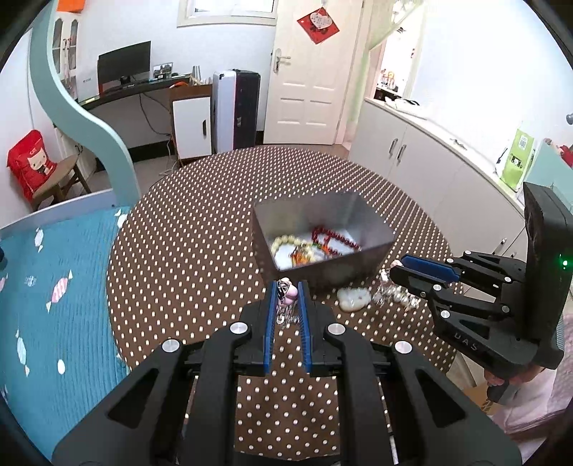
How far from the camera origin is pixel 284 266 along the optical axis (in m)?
0.27

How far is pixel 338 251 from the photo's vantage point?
297 millimetres

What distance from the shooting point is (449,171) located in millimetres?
764

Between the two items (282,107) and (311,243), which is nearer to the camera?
(311,243)

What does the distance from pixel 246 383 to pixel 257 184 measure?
32.0 centimetres

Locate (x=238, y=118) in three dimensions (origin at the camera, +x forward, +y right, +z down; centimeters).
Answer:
(155.4, -38.0, -88.8)

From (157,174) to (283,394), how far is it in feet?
6.52

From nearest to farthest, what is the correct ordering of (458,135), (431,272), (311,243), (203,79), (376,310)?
(431,272), (376,310), (311,243), (458,135), (203,79)

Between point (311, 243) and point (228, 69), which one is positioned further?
point (228, 69)

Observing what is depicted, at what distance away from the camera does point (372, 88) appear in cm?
207.0

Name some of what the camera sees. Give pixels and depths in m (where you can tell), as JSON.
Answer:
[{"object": "teal quilt", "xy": [53, 287]}, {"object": "grey metal box", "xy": [372, 229], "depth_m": 0.268}, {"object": "round table", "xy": [200, 233], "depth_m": 0.291}, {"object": "cream bead bracelet", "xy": [283, 241]}, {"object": "white flat ornament", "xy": [352, 299], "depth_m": 0.237}, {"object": "pink charm hair clip", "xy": [288, 296]}]

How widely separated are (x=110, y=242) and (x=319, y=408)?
0.74 m

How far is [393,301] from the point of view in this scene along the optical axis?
0.25 metres

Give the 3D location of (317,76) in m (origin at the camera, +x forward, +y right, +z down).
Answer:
(1.778, 0.304, -1.533)

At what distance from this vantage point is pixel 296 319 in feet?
0.72

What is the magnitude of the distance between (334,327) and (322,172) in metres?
0.41

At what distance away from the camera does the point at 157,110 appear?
158.6cm

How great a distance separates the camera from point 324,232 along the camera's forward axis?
315mm
